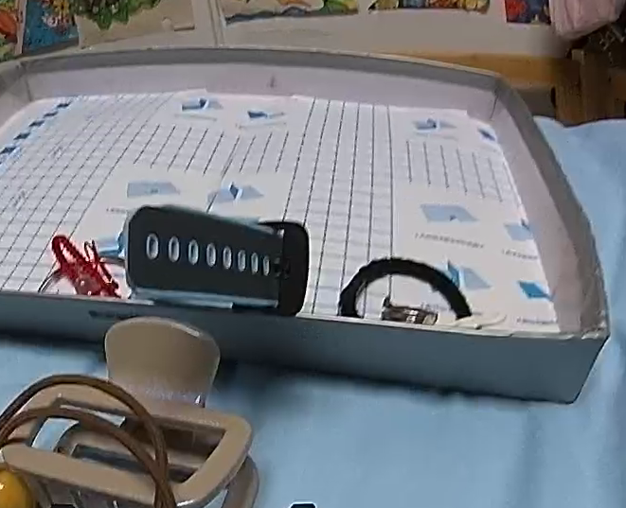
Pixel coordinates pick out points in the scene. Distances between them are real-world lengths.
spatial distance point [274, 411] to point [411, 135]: 21.7 centimetres
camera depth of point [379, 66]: 38.6 centimetres
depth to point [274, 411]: 17.9 centimetres
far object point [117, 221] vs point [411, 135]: Point [411, 135]
